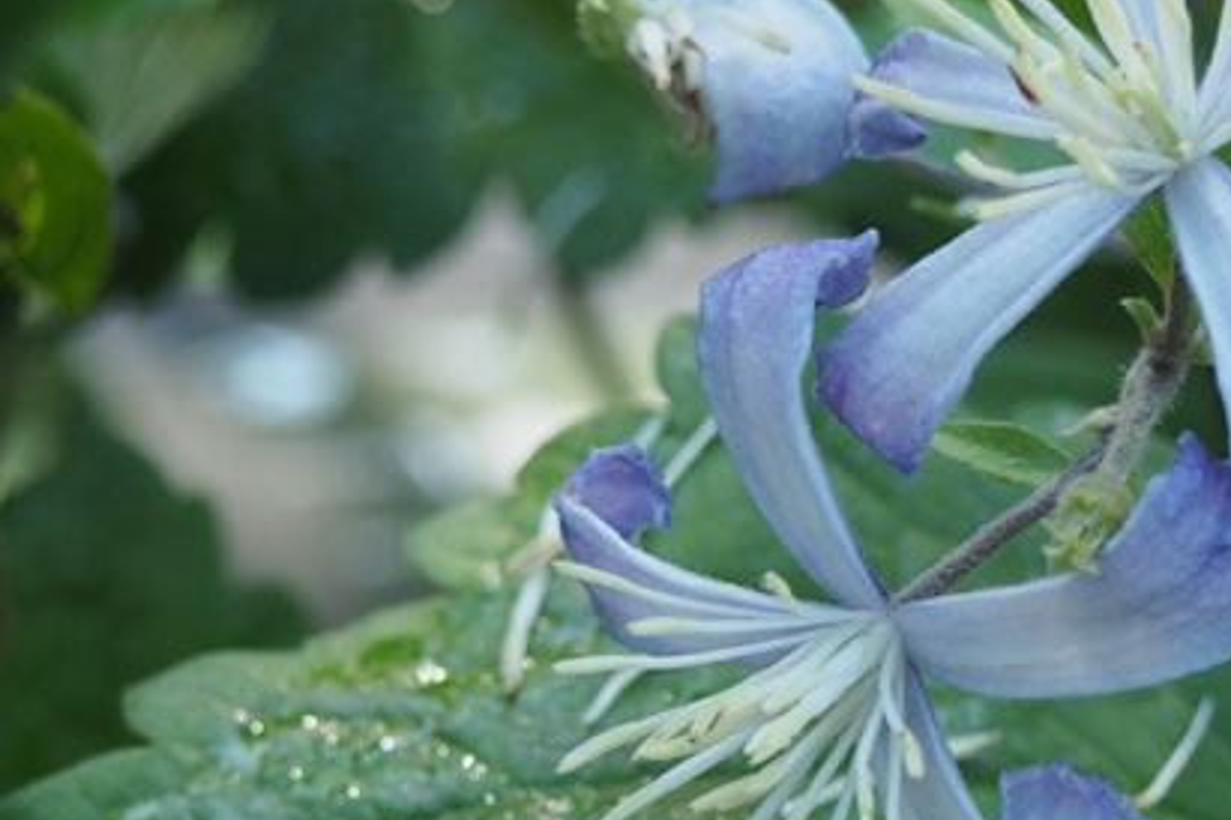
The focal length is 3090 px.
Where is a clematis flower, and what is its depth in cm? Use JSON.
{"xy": [882, 647], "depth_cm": 14.9}
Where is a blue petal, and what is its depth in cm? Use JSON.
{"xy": [1118, 606], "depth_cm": 14.0}
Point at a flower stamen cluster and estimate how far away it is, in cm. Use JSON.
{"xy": [774, 734], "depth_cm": 14.7}
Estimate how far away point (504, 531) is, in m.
0.176
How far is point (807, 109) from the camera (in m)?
0.157
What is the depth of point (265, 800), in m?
0.164
